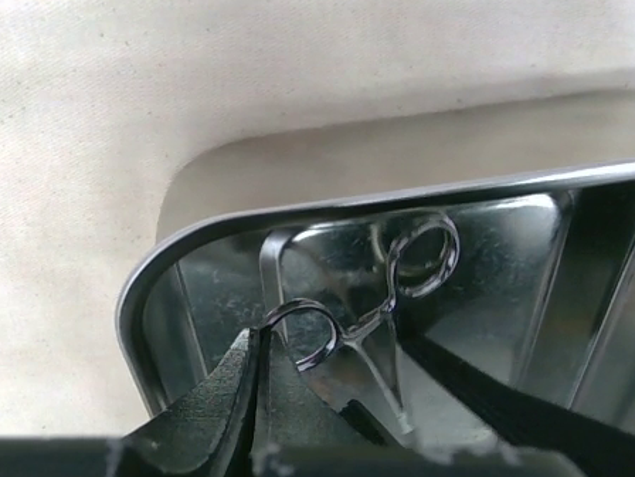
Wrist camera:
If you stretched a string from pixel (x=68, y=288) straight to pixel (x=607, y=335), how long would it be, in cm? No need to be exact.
Roughly 17 cm.
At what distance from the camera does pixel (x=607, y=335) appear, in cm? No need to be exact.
Roughly 19 cm.
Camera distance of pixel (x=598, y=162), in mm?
Roughly 111 mm.
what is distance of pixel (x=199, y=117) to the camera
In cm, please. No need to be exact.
Roughly 13 cm.
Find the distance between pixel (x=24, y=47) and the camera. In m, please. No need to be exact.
Roughly 0.12 m.
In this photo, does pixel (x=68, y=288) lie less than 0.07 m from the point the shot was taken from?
No.
